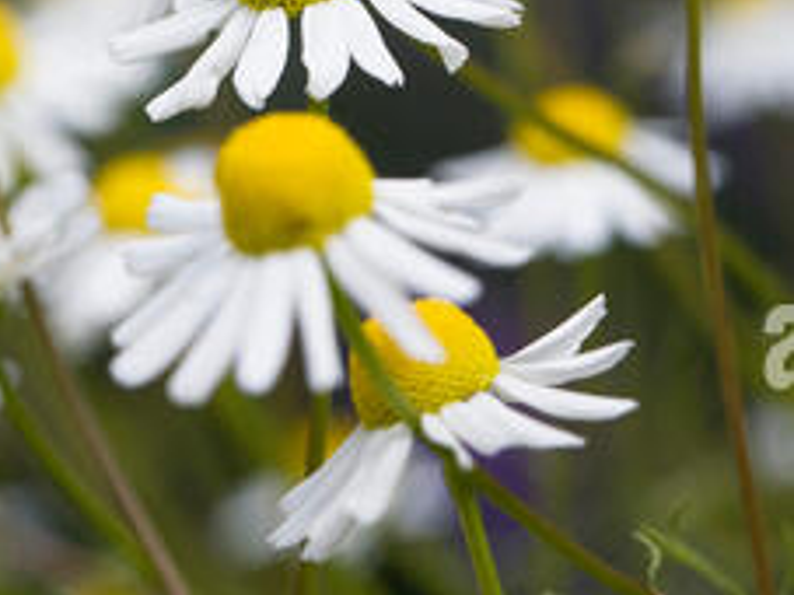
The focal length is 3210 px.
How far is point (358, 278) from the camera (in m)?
0.16
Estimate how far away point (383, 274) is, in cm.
16.4
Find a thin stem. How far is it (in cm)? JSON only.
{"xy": [708, 208], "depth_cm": 18.1}
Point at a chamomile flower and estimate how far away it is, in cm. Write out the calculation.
Location: (292, 260)
Endpoints: (113, 334), (498, 183)
Apparent size = √((498 - 113)² + (334 - 183)²) = 414 px
Actual size ≈ 2.1 cm
Distance = focal length × actual size / apparent size = 3210 × 2.1 / 414 = 16.3 cm
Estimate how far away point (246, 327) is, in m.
0.16
